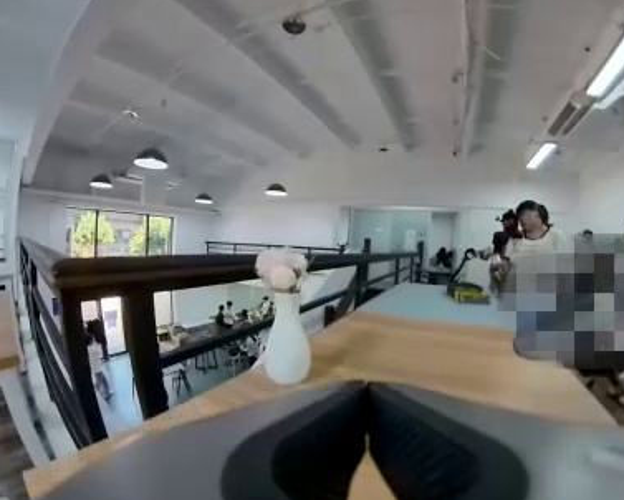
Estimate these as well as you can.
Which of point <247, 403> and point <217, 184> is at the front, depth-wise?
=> Point <247, 403> is closer.
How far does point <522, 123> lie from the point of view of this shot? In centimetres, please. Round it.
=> About 317 centimeters from the camera.
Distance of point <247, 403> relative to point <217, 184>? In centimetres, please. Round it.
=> Roughly 794 centimeters.
